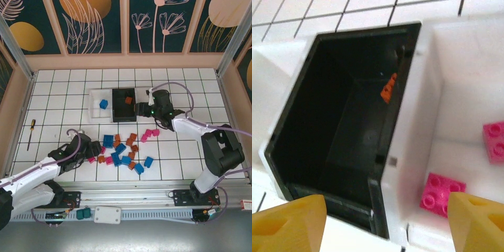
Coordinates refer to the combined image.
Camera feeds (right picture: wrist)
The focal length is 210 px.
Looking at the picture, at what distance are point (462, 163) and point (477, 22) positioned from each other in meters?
0.119

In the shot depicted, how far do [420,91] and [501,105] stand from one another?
97mm

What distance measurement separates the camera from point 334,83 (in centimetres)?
25.1

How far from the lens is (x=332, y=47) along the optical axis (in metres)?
0.230

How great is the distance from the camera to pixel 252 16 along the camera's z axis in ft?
1.686

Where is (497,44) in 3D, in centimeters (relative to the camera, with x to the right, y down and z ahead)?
(9.6, -6.5, 16.4)

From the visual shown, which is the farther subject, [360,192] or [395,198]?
[360,192]

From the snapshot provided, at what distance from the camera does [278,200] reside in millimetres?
267

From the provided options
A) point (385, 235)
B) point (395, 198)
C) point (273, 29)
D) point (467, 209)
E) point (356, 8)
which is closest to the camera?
point (467, 209)

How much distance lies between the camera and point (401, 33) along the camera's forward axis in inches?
7.20

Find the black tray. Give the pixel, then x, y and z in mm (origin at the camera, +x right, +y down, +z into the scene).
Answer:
(345,120), at (-42, -6, 265)

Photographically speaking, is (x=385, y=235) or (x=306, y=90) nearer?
(x=385, y=235)

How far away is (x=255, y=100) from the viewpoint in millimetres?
291

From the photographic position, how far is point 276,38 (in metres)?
0.425

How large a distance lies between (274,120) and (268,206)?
0.133 m

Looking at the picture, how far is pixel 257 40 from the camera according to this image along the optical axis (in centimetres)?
45.4

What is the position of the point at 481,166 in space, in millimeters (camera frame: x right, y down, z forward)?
(93, 37, 185)

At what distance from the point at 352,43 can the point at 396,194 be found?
0.158 metres
